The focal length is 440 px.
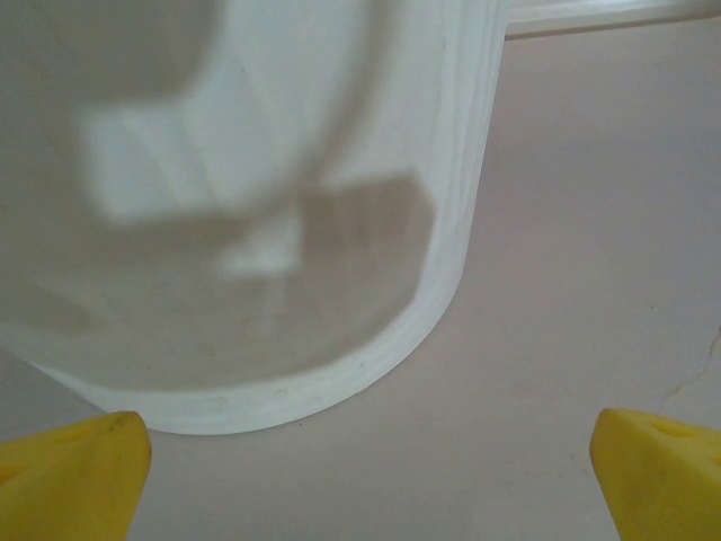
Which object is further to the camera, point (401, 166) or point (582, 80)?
point (582, 80)

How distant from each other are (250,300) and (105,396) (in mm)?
78

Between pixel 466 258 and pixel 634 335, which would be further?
pixel 466 258

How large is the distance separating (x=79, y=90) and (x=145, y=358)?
7.6 cm

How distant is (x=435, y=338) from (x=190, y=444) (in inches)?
4.21

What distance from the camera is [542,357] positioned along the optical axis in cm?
17.8

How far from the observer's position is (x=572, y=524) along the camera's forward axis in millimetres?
138

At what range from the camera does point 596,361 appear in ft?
0.570

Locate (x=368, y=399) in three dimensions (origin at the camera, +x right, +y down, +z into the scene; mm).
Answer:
(3, 51, 175)

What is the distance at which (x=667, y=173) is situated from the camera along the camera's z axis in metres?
0.243

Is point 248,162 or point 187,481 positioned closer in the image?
point 248,162

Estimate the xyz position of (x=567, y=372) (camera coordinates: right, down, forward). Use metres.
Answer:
(0.080, 0.040, 0.172)

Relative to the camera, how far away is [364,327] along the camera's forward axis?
0.464 ft

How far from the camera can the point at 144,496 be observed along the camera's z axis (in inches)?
6.31

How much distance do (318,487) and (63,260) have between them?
11.4 centimetres

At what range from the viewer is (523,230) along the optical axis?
227 mm

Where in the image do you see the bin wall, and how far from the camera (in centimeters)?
[283, 227], 9.4 centimeters

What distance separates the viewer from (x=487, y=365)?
0.178 metres
